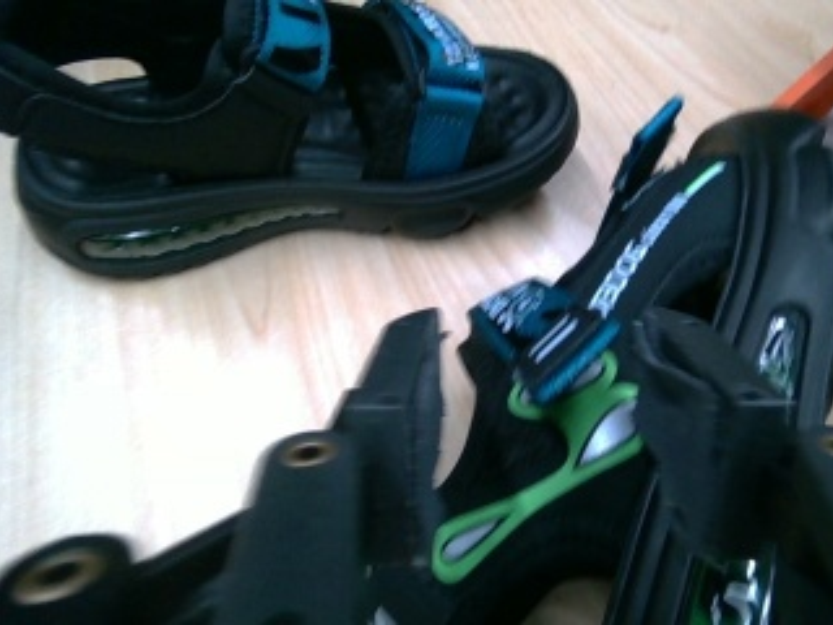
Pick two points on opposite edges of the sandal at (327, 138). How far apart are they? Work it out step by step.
Real size ~ 16.5 cm
Opposite edges: (19, 138), (573, 138)
Apparent size = 573 - 19 = 554 px
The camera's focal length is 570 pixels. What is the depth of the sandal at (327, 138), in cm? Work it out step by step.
Depth = focal length * real size / apparent size = 570 * 16.5 / 554 = 17.0 cm
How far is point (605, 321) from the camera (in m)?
0.12
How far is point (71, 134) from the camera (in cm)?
14.8
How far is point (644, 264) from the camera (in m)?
0.12
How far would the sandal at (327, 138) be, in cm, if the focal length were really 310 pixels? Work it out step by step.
Depth = focal length * real size / apparent size = 310 * 16.5 / 554 = 9.2 cm
